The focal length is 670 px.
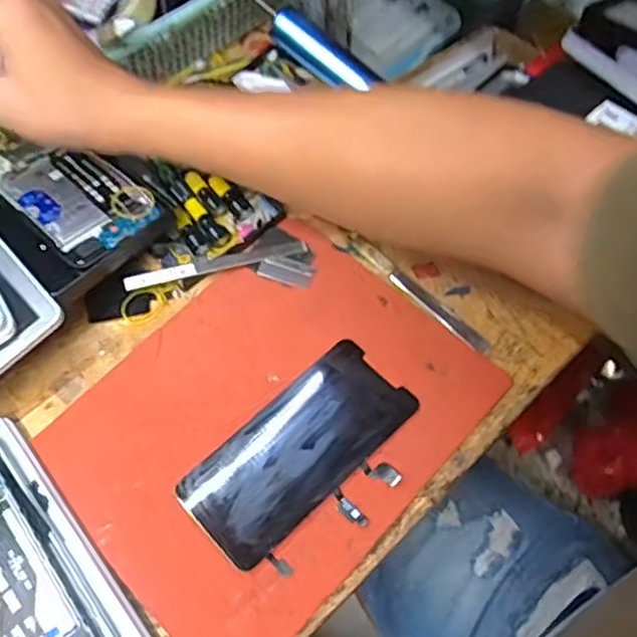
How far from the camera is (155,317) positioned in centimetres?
47.2

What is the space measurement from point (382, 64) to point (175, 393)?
1.497 feet

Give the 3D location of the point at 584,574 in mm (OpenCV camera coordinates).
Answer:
(211, 203, 530)

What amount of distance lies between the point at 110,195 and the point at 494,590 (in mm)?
428

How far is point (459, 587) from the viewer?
55.9cm

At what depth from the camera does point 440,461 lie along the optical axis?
41.6 centimetres

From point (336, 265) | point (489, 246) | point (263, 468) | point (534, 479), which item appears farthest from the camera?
point (534, 479)

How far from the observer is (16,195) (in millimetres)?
465

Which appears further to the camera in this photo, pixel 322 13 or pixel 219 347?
pixel 322 13

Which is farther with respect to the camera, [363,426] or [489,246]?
[363,426]

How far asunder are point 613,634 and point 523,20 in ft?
2.096

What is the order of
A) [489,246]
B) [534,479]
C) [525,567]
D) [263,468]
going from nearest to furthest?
[489,246]
[263,468]
[525,567]
[534,479]

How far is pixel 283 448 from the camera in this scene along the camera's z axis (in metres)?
0.422

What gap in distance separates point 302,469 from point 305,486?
11 millimetres

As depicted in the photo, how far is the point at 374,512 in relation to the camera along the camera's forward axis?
40.0 cm

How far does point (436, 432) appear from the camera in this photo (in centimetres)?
42.4

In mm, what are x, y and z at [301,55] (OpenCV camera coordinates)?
(-13, -202, 513)

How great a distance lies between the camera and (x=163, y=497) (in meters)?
0.405

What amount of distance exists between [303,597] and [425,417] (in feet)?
0.431

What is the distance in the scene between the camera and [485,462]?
0.639 m

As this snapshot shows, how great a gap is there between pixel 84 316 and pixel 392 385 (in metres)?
0.220

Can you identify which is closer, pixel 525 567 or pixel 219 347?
pixel 219 347

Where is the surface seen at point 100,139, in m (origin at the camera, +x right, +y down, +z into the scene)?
(-0.122, -0.101, 0.376)
